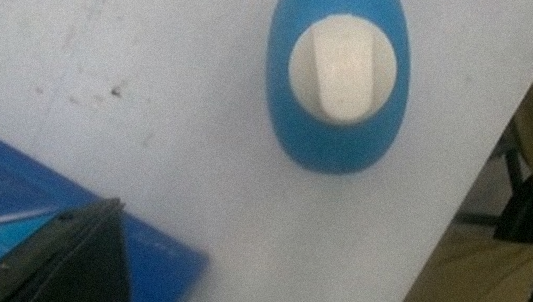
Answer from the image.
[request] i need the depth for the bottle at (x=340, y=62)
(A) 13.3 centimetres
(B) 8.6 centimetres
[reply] (A) 13.3 centimetres
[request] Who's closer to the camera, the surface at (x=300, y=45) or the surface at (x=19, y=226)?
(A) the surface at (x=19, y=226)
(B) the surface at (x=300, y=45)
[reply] (B) the surface at (x=300, y=45)
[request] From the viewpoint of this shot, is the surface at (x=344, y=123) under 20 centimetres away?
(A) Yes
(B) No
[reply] (A) Yes
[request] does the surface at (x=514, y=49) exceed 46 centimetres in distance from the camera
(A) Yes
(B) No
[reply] (B) No
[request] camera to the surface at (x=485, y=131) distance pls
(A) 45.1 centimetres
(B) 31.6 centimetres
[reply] (B) 31.6 centimetres
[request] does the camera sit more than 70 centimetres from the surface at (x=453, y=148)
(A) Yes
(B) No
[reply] (B) No
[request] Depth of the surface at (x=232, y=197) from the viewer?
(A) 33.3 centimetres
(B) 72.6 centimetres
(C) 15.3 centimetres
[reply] (A) 33.3 centimetres
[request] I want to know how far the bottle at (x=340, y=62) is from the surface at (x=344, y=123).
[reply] 1.8 centimetres
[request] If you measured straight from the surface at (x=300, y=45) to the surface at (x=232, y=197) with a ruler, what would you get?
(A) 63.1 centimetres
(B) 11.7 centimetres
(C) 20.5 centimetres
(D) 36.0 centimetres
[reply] (C) 20.5 centimetres
